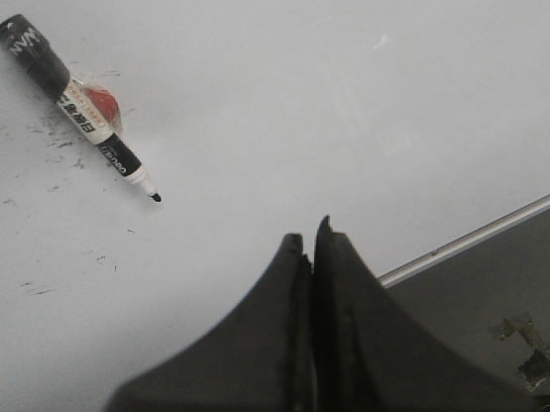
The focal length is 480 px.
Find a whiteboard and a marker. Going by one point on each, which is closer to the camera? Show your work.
Whiteboard: at (408, 91), depth ≈ 39.4 cm
Marker: at (21, 37), depth ≈ 26.2 cm
Comparison: 26.2 < 39.4
Closer: marker
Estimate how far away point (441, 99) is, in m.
0.41
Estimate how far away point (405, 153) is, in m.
0.42
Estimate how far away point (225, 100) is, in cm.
34.5
